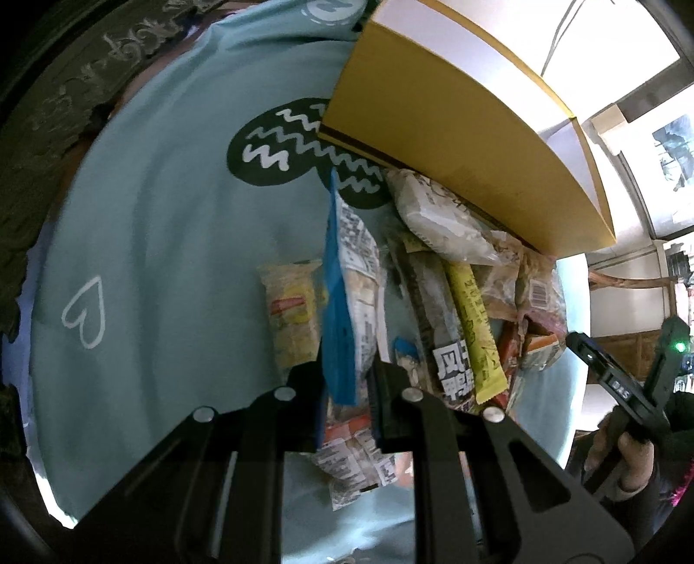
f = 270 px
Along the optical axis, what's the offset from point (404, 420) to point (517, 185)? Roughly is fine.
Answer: 12cm
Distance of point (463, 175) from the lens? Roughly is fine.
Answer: 20cm
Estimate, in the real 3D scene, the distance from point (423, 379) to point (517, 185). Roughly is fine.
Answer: 18cm
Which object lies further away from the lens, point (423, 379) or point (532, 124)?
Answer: point (532, 124)
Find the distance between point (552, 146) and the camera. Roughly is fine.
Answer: 30cm
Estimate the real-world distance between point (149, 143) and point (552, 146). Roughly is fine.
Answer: 53cm
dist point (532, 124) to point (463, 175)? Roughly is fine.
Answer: 27cm
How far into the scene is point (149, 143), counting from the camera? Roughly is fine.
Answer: 16cm
